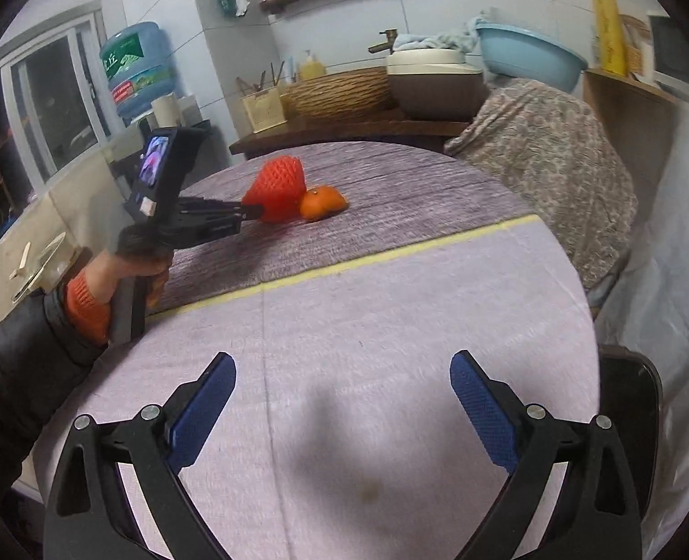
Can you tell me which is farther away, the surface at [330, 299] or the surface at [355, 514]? The surface at [330, 299]
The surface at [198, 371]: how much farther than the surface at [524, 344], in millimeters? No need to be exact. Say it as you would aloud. Thirty-eight millimetres
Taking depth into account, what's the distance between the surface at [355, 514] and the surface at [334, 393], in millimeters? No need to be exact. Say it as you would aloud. Eighty millimetres
